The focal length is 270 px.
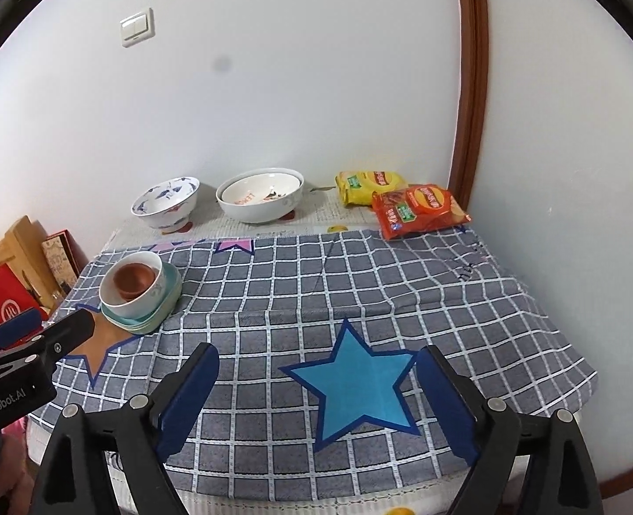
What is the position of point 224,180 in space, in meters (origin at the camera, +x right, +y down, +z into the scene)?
(-0.238, -0.204, 0.660)

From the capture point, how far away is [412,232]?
522 mm

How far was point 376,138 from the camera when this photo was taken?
0.635 m

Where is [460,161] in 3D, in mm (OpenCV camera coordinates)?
(396, -273, 645)

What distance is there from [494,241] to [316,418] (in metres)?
0.614

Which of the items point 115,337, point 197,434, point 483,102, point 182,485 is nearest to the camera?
point 182,485

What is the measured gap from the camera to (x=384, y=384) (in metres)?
0.287

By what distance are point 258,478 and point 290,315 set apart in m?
0.213

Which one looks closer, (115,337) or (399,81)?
(115,337)

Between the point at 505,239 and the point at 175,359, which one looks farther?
the point at 505,239

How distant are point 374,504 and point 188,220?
0.655m

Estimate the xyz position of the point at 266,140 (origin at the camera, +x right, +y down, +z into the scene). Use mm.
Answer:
(-122, -288, 615)

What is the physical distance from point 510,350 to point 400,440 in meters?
0.204

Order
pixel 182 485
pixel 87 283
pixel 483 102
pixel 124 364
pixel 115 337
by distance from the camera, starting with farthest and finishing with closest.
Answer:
pixel 483 102, pixel 87 283, pixel 115 337, pixel 124 364, pixel 182 485

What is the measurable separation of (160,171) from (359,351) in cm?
65.7

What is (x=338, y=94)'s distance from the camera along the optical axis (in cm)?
56.0

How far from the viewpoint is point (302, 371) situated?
30.8 centimetres

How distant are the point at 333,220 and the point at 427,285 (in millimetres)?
251

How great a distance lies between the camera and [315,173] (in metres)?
0.680

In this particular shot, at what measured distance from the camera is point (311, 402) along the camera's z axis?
27.5 centimetres

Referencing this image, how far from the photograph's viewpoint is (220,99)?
1.754 feet

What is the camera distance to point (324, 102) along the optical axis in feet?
1.874

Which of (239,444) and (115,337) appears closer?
(239,444)
